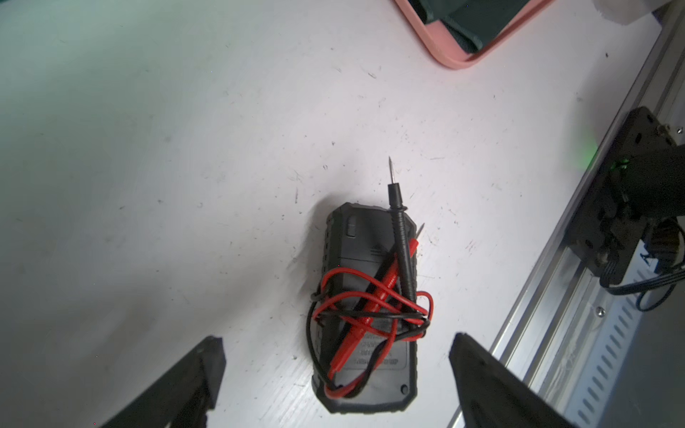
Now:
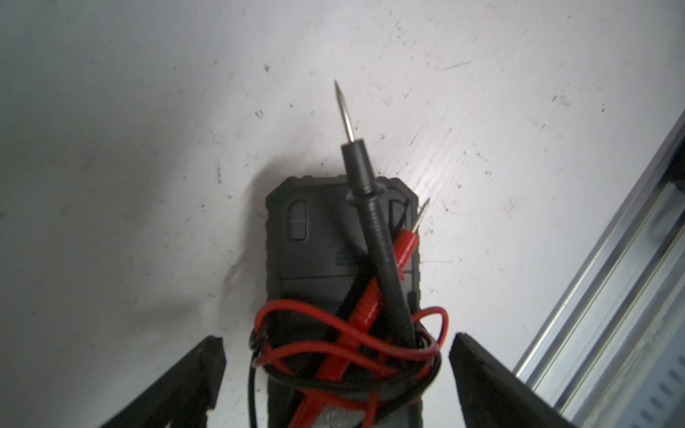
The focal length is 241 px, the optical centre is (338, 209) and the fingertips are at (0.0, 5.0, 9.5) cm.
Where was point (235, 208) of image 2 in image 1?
[302, 220]
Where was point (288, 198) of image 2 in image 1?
[347, 212]
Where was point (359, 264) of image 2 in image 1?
[384, 257]
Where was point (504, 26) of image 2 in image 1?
[462, 142]
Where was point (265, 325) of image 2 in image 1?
[328, 285]
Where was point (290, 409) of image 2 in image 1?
[338, 340]
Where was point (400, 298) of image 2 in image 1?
[410, 275]
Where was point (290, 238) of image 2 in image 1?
[347, 234]
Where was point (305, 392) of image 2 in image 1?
[352, 322]
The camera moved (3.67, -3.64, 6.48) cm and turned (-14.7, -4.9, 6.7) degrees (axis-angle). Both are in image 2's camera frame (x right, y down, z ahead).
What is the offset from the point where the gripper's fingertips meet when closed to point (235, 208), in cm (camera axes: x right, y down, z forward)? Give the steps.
Same point in image 1: (302, 220)
Lens distortion: small
With the camera's turn undone = (302, 220) rotated by (14.7, 4.9, -6.7) degrees = (320, 161)
Disparity in x = 320 - 235 = 85 px
Pixels from centre = 320 - 338 = -18 px
Depth = (focal length * move right - pixels from centre * move ahead) / disparity = (241 * 3.67 - (-18) * 6.48) / 85 = (884.47 - (-116.64)) / 85 = 1001.11 / 85 = 11.8 cm
Right of the camera = (x - centre x) * depth / focal length = (235 - 338) * 11.8 / 241 = -5.0 cm
Down from the camera = (y - centre y) * depth / focal length = (208 - 209) * 11.8 / 241 = 0.0 cm
From the fingertips = (right, down, depth) - fingertips = (-5.0, 0.0, 11.8) - (0.0, 5.0, 9.5) = (-5.0, -5.0, 2.3) cm
Is that point where the fingertips would close? no
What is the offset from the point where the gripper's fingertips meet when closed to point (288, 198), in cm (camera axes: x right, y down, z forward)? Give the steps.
Same point in image 1: (347, 212)
Lens distortion: small
With the camera's turn undone = (347, 212) rotated by (14.7, 4.9, -6.7) degrees = (365, 146)
Disparity in x = 365 - 288 = 77 px
Pixels from centre = 365 - 338 = 27 px
Depth = (focal length * move right - pixels from centre * move ahead) / disparity = (241 * 3.67 - 27 * 6.48) / 77 = (884.47 - 174.96) / 77 = 709.51 / 77 = 9.2 cm
Right of the camera = (x - centre x) * depth / focal length = (288 - 338) * 9.2 / 241 = -1.9 cm
Down from the camera = (y - centre y) * depth / focal length = (198 - 209) * 9.2 / 241 = -0.4 cm
From the fingertips = (right, down, depth) - fingertips = (-1.9, -0.4, 9.2) - (0.0, 5.0, 9.5) = (-1.9, -5.4, -0.3) cm
Is that point where the fingertips would close? no
